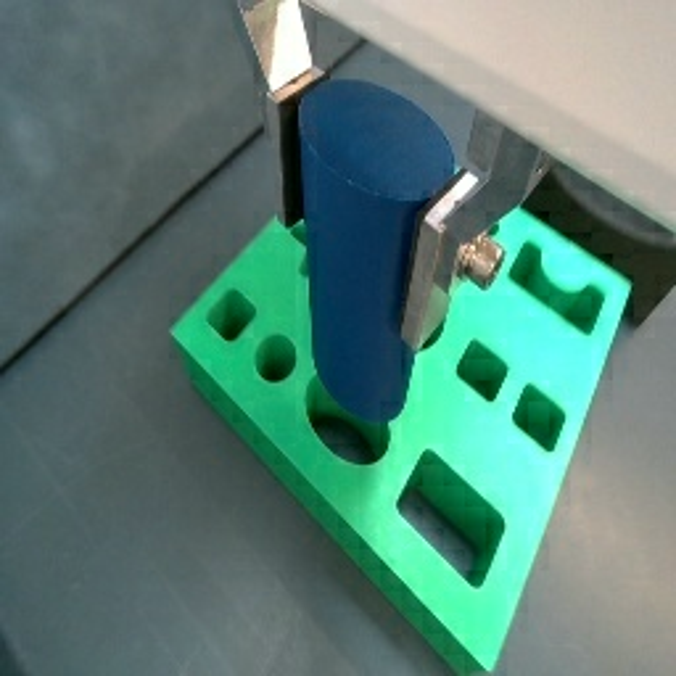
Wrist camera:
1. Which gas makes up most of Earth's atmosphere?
Nitrogen makes up most of Earth's atmosphere.
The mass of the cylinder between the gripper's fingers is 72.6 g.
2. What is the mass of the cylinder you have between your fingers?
72.6 g
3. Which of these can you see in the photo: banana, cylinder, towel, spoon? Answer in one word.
Cylinder
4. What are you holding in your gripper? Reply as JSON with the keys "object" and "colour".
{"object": "cylinder", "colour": "blue"}
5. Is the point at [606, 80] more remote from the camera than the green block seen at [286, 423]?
Nope
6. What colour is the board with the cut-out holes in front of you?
The board with the holes is green.
